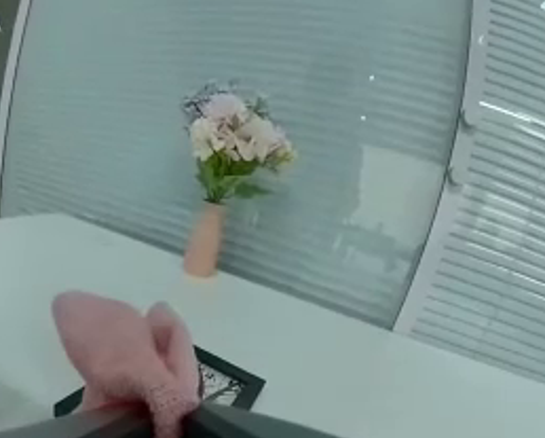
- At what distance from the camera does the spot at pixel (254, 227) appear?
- around 59.9cm
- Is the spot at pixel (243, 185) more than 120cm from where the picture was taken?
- no
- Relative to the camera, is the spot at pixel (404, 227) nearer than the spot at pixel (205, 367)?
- no
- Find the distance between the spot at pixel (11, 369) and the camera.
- around 18.6cm
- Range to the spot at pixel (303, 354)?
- around 38.4cm
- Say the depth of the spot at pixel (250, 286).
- around 55.2cm
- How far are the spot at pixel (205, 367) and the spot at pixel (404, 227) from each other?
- around 41.3cm
